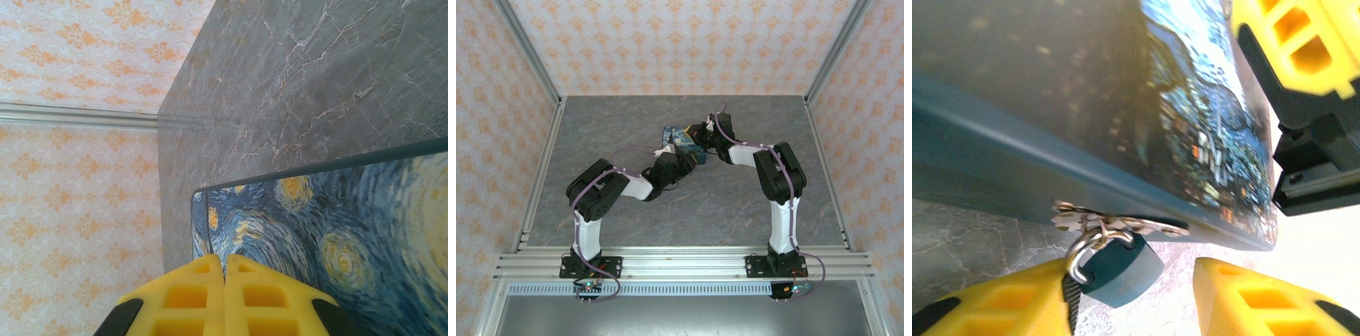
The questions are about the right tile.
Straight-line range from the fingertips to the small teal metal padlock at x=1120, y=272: 1.6cm.
